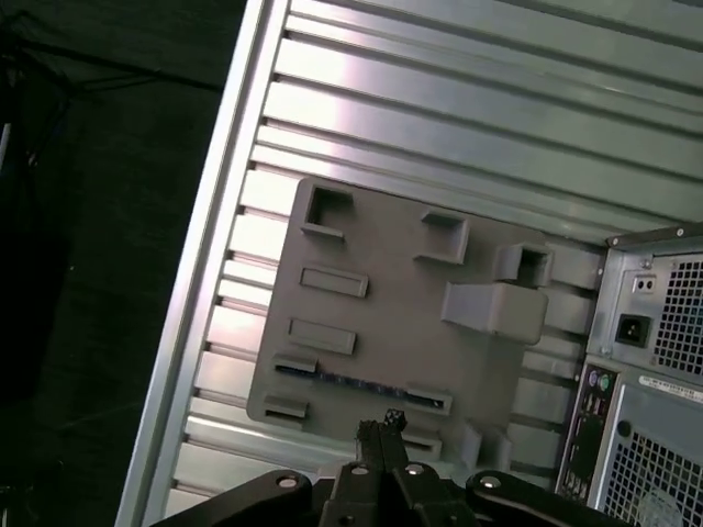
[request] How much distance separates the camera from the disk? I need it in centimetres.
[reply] I'd need a view that shows the disk, and this one doesn't.
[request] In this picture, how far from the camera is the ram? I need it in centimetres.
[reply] 35.6 centimeters.
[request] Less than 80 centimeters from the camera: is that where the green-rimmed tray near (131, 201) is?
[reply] I don't see the green-rimmed tray anywhere in the frame.
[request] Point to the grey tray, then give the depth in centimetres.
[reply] (385, 318), 36.5 centimeters
